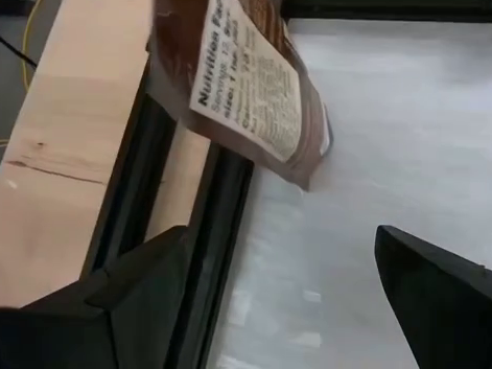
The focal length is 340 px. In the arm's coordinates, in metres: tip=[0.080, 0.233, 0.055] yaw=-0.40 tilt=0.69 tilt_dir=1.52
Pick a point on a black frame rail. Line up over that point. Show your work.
Black frame rail: pixel (220, 214)
Where the gripper would land: (311, 258)
Gap right in the image ≈ -0.046 m
Gap up in the image ≈ 0.023 m
Image right, in the arm's axes = (cos(yaw), sin(yaw)) = (cos(-0.40), sin(-0.40)) = (0.921, -0.389)
Image up, in the arm's axes = (-sin(yaw), cos(yaw)) = (0.389, 0.921)
Move = gap right × image right + gap up × image up = -0.046 × (0.921, -0.389) + 0.023 × (0.389, 0.921) = (-0.033, 0.039) m
New position = tip + move = (0.080, 0.233) + (-0.033, 0.039) = (0.047, 0.272) m
Length of the move = √((-0.033)² + 0.039²) = 0.051 m
Lined up before moving (within 0.02 m)? 0.051 ≥ 0.02, so no
